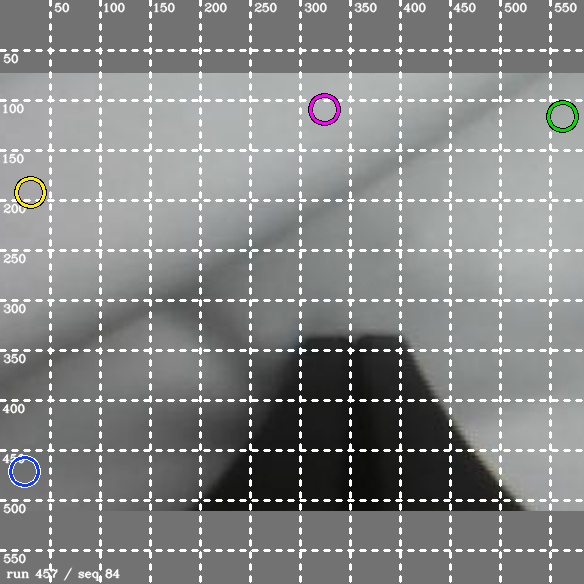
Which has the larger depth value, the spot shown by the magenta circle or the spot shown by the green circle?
The spot shown by the green circle.
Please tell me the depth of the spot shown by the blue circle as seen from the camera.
12.2 centimetres.
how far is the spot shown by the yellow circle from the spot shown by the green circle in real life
8.0 centimetres.
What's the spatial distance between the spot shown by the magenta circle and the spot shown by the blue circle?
5.9 centimetres.
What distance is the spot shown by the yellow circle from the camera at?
10.8 centimetres.
